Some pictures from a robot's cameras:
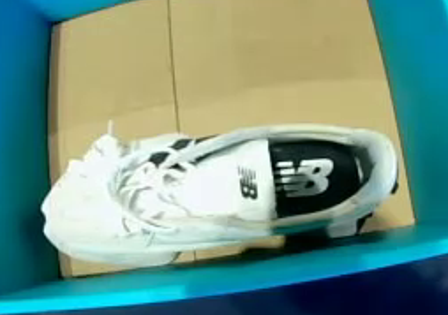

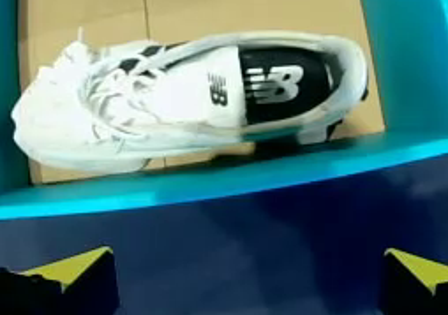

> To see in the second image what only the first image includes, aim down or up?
up
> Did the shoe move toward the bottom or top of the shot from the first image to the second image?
top
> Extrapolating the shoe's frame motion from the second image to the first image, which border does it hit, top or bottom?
bottom
